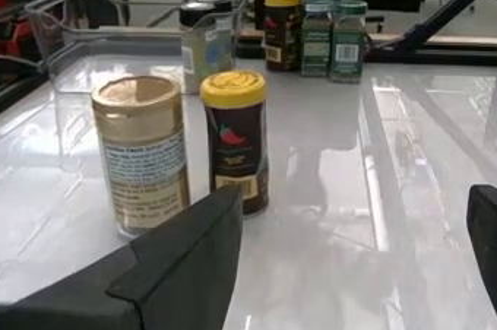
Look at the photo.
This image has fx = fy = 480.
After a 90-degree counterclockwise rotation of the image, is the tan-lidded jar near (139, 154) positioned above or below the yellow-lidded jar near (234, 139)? Below
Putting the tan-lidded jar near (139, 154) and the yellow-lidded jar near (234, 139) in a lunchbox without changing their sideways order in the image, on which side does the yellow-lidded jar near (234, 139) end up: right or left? Right
